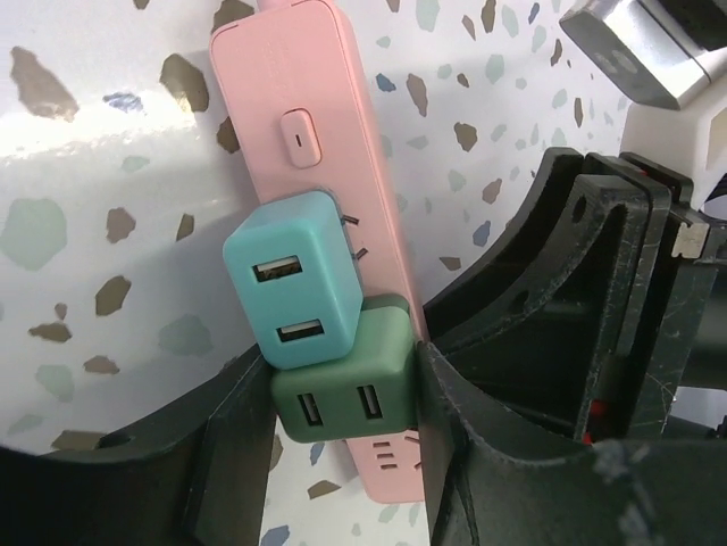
Operator: How far does the camera sit from the surface at (582, 522) (cm)? Just the number.
Robot: 4.1
Operator: How distant is the surface at (582, 522) from the surface at (110, 453) (cm)? Just the number.
Robot: 6.0
Operator: depth of the surface at (80, 505)
I need it in cm. Just the number.
Robot: 4.8
Operator: Give an estimate of the distance between the surface at (177, 209) and the surface at (353, 220). I need it in cm. Just the number.
Robot: 6.2
Operator: From the camera, how far is the surface at (451, 32) (cm)? Just the number.
Robot: 22.5
Operator: How far is the surface at (451, 32) to the surface at (442, 247) (cm)? Just the number.
Robot: 11.0
Operator: Which of the surface at (353, 220) and the surface at (110, 453) is the camera farther from?
Robot: surface at (353, 220)
